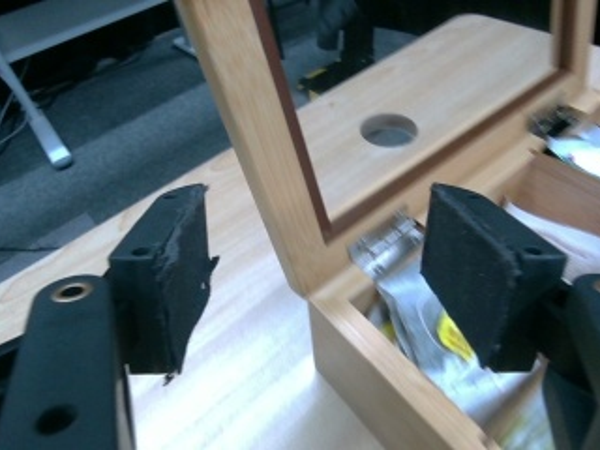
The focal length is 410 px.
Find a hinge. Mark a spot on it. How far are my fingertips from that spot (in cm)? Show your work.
Where the fingertips would meet: at (325, 232), depth ≈ 11.2 cm
Hinge: at (389, 246), depth ≈ 18.7 cm
Forward = object depth - fingertip depth = 18.7 - 11.2 = 7.5 cm
Right of the fingertips ≈ 3.6 cm
Down from the fingertips ≈ 0.8 cm
Straight-line distance = sqrt(forward^2 + right^2 + down^2) = sqrt(7.5^2 + 3.6^2 + 0.8^2) = 8.4 cm
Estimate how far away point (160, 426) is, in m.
0.215
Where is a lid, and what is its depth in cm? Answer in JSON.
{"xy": [456, 90], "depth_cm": 39.3}
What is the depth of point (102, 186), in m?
1.348
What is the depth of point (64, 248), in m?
0.305
